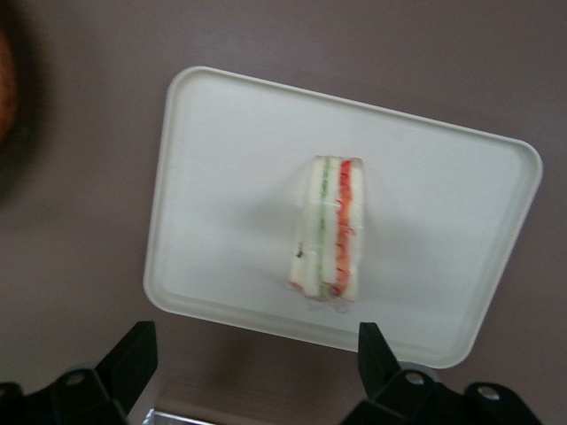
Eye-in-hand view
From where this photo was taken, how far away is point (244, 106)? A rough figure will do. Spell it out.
Three hundred forty-three millimetres

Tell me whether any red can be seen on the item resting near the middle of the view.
Yes, there is a red stripe.

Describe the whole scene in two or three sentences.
A white rectangular tray with rounded corners sits at a slant on a plain brownish-grey surface, holding what looks like a wrapped sandwich with green and red filling. Two black gripper fingers reach in from the bottom of the view. Part of a round brownish object shows at the left edge, and a bit of something shiny shows at the bottom.

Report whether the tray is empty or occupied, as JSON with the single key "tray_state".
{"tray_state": "occupied"}

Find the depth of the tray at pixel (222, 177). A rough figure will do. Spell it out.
Three hundred sixty-one millimetres

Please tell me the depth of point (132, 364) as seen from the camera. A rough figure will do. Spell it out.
One hundred twenty-five millimetres

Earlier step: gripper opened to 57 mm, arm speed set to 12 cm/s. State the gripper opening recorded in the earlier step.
The gripper was opened to 57 mm.

